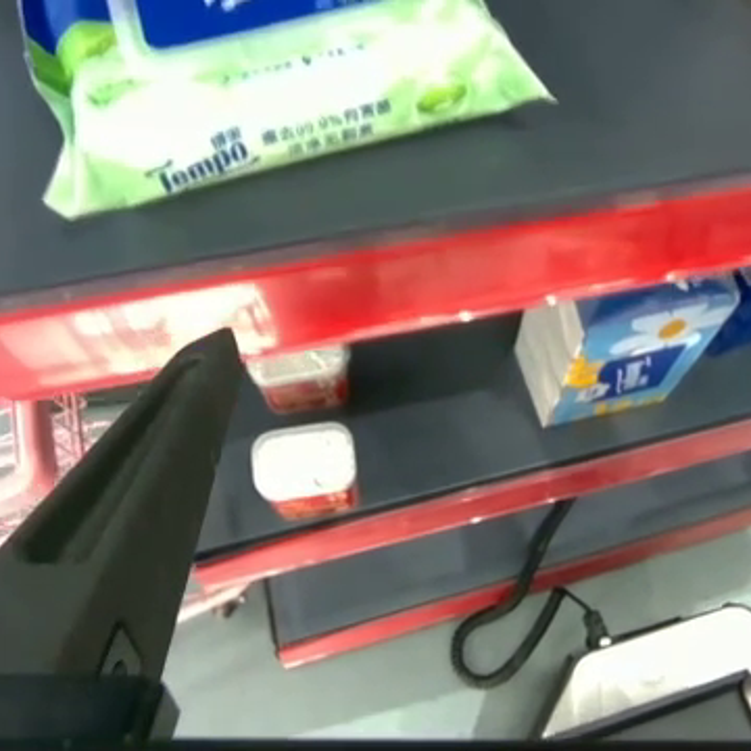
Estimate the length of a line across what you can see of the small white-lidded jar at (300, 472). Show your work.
Physical size ≈ 8.7 cm
Edge pixels: (253, 480), (355, 463)
Size in pixels = √((355 − 253)² + (480 − 463)²) = 103 px
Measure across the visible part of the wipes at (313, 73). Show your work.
Physical size ≈ 18.2 cm
Edge pixels: (51, 109), (514, 46)
Size in pixels = √((514 − 51)² + (109 − 46)²) = 467 px
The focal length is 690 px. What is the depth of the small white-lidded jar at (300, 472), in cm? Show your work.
Depth = focal length × physical size ÷ size in pixels = 690 × 8.7 ÷ 103 = 58.3 cm
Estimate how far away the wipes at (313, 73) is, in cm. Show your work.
Depth = focal length × physical size ÷ size in pixels = 690 × 18.2 ÷ 467 = 26.9 cm
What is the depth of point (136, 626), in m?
0.086
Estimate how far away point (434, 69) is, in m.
0.270
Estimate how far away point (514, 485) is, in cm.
68.4
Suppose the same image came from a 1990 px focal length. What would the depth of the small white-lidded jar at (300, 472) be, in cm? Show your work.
Depth = focal length × physical size ÷ size in pixels = 1990 × 8.7 ÷ 103 = 168.1 cm
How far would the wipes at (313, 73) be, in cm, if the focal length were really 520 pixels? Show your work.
Depth = focal length × physical size ÷ size in pixels = 520 × 18.2 ÷ 467 = 20.3 cm
